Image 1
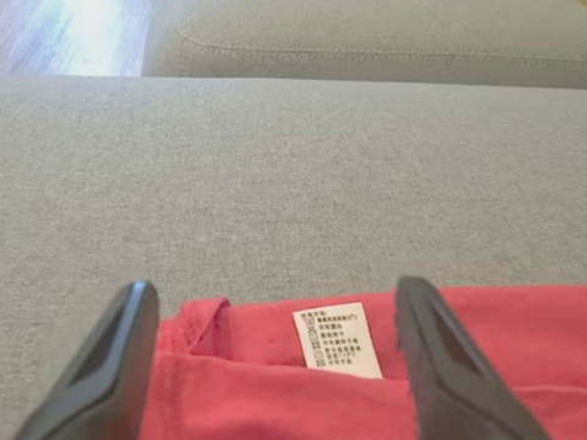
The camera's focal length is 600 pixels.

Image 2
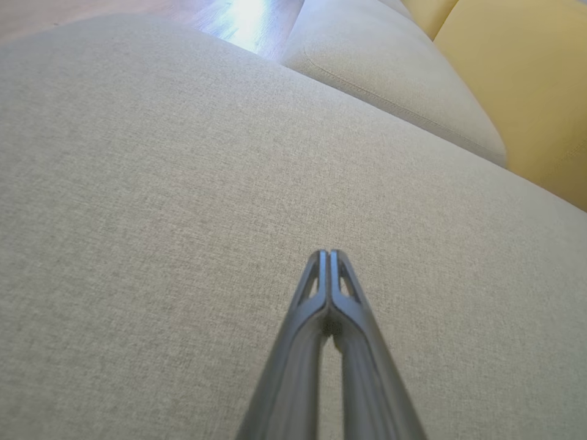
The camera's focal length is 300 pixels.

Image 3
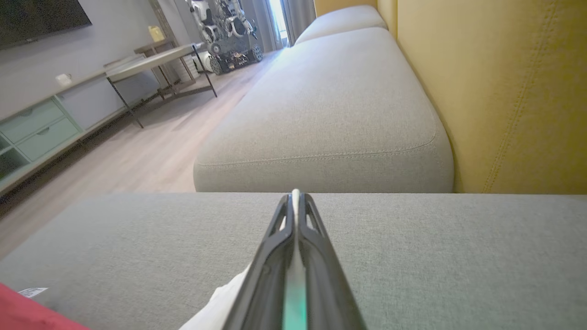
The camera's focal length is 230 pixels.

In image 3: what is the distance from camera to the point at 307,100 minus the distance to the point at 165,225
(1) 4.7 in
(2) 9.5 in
(2)
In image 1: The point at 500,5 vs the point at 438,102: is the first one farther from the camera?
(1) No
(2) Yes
(2)
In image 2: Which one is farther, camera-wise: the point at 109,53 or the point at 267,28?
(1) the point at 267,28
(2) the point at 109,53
(1)
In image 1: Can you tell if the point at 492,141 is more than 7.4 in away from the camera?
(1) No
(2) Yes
(2)
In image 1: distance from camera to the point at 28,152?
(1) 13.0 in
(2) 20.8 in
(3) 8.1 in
(1)
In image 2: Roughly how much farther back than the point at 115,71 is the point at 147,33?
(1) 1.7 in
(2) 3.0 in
(2)
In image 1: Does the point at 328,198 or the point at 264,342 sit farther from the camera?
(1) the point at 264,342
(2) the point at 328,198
(2)
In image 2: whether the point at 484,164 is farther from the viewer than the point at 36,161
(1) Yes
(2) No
(1)
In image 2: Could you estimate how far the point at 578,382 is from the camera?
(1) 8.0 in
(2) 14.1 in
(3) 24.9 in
(1)
